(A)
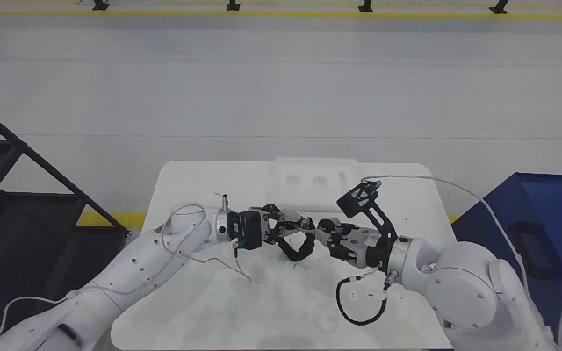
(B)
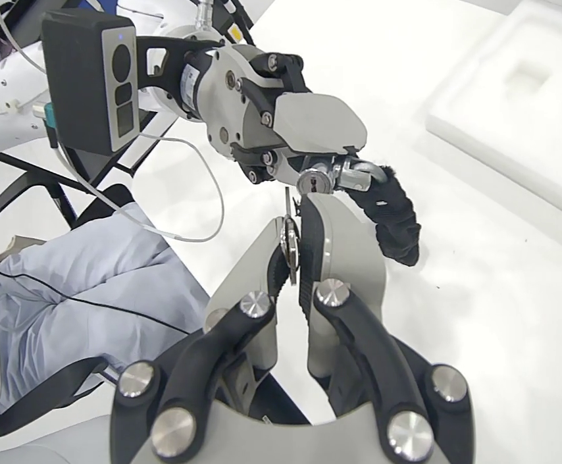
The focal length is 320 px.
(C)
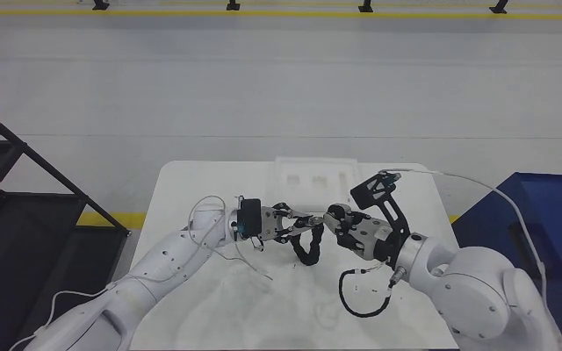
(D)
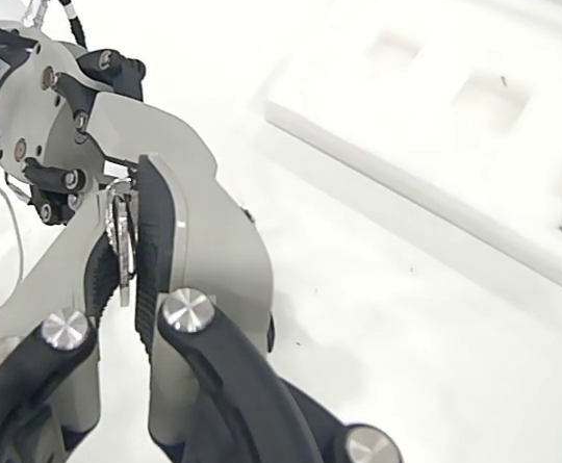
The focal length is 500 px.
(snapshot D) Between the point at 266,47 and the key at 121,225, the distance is 46.9 centimeters.
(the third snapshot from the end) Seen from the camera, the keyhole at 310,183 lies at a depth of 16.6 centimeters.
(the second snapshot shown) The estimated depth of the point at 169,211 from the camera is 57.9 centimeters.
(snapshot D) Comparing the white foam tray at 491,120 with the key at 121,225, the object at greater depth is the white foam tray.
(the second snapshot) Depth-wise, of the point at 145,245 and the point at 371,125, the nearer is the point at 371,125.
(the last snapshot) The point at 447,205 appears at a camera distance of 44.4 centimeters.
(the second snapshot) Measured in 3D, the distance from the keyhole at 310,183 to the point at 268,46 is 52.3 centimeters.
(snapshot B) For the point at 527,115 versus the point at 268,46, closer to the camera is the point at 527,115.
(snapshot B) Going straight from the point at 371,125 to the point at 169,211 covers 37.9 centimeters.
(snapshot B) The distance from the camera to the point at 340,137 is 17.1 centimeters.
